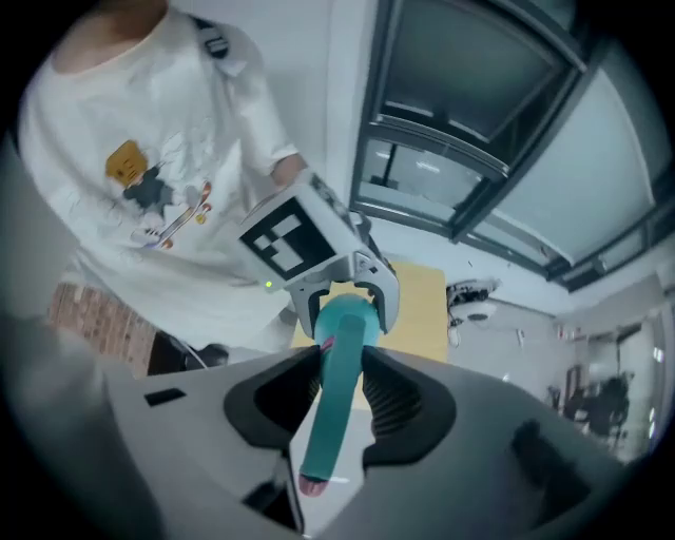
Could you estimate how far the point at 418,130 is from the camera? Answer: approx. 62.7 cm
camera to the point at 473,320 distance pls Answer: approx. 114.5 cm
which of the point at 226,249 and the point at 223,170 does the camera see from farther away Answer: the point at 226,249
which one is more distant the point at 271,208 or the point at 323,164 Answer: the point at 323,164
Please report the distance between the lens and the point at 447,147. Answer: approx. 64.7 cm
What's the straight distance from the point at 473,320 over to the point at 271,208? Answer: approx. 169.2 cm
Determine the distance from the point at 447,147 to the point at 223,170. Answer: approx. 104.2 cm
